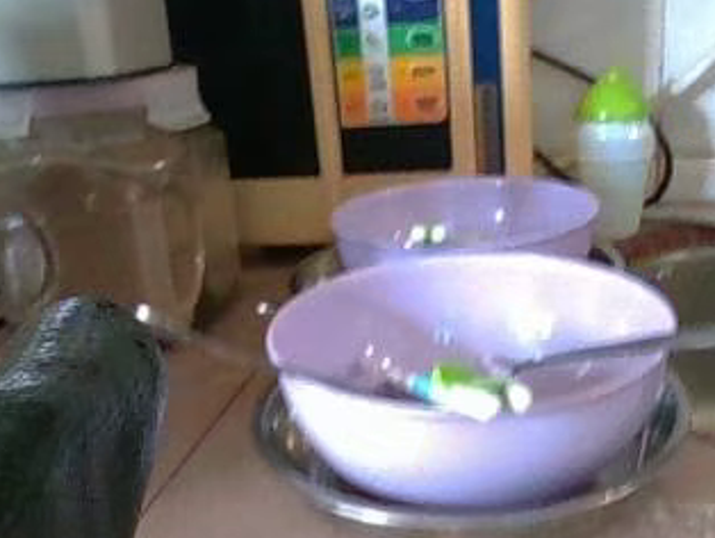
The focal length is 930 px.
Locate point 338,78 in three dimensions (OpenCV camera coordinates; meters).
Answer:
(-0.012, -0.118, 0.582)

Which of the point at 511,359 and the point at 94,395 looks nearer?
the point at 94,395

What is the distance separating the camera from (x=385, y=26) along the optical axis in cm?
56.7

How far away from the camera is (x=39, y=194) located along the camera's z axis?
0.491 m

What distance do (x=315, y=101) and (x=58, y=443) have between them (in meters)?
0.529

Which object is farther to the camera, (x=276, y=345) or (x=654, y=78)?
(x=654, y=78)

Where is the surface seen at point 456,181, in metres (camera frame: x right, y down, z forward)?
(0.061, -0.053, 0.562)

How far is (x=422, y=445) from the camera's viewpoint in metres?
0.286

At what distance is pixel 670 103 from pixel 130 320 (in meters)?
0.673

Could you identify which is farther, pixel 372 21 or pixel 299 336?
pixel 372 21

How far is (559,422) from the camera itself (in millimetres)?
282

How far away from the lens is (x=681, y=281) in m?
0.633

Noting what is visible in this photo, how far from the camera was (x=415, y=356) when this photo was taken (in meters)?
0.391

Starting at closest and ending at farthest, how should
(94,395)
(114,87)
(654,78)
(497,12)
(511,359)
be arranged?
(94,395)
(511,359)
(114,87)
(497,12)
(654,78)

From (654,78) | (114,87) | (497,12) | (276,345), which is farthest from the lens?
(654,78)

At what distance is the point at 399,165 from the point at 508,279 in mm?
214

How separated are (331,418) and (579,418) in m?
0.079

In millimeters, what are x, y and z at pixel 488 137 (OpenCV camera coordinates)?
(82, -81, 577)

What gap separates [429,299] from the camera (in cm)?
39.8

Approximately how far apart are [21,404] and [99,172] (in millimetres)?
425

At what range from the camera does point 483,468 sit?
289 millimetres

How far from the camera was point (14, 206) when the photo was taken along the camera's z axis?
0.497 m

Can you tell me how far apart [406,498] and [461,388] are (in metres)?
0.052
